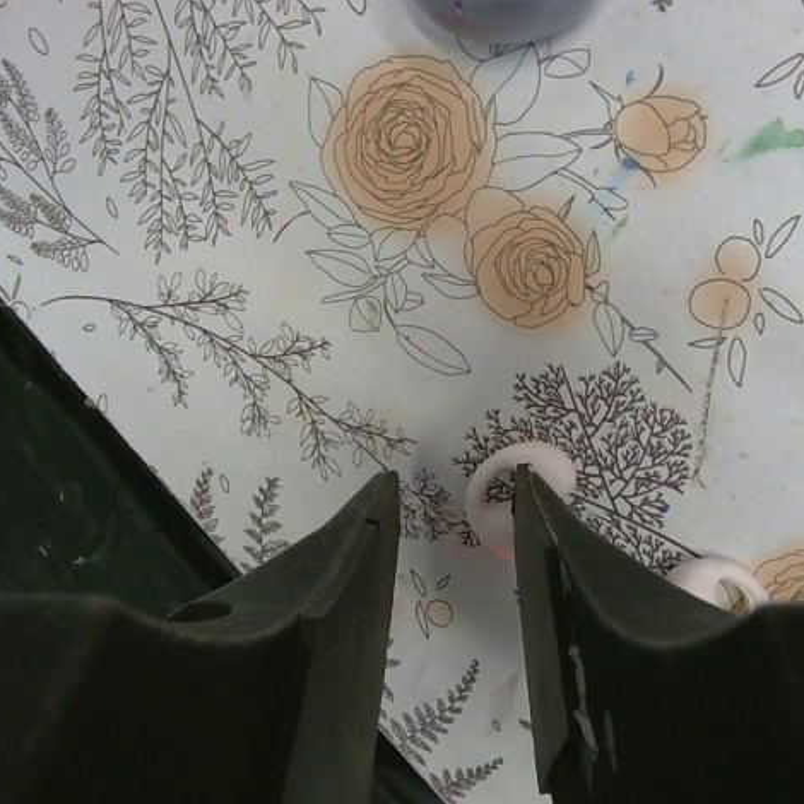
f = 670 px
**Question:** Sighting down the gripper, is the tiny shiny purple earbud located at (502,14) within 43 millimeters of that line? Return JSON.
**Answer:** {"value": false}

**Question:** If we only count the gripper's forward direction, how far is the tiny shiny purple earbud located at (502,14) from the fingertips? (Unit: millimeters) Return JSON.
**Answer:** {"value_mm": 59}

